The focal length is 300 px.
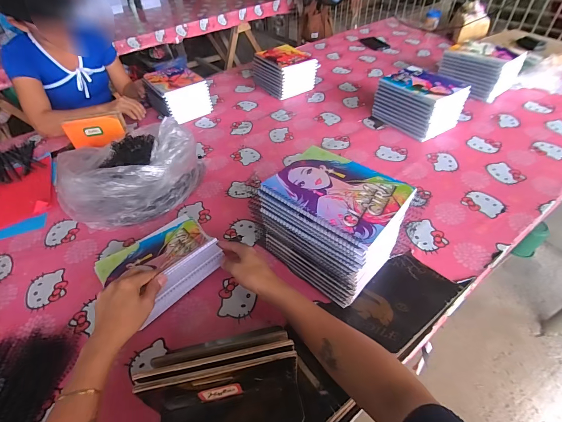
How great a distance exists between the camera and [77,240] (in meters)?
0.67

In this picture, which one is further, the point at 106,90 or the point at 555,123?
the point at 106,90

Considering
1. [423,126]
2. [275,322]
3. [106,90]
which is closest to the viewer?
[275,322]

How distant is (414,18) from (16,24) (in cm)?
194.0

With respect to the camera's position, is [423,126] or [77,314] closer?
[77,314]

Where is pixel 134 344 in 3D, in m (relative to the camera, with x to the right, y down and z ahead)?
(-0.248, 0.226, 0.504)

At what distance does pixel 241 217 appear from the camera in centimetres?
70.5

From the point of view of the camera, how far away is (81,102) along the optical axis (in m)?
1.17

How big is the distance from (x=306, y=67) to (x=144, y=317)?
995mm

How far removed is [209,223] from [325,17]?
221.2 centimetres

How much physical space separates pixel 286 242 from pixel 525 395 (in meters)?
1.38

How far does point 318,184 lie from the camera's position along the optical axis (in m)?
0.49

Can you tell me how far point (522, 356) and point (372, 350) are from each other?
140.9 centimetres

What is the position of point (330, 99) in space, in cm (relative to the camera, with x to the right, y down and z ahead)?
(18.2, -41.3, 110.7)

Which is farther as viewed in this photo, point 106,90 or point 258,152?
point 106,90

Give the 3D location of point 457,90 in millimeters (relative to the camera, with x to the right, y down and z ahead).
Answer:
(494, -338, 851)

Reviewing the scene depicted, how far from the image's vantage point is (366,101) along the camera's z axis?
3.486 ft

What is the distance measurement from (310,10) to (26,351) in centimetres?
259.7

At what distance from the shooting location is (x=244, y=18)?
230.3cm

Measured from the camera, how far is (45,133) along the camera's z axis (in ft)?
3.27

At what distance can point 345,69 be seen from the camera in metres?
1.29

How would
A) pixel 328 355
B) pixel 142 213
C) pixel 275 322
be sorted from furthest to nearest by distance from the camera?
pixel 142 213
pixel 275 322
pixel 328 355

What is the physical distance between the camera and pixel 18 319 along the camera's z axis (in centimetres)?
54.4
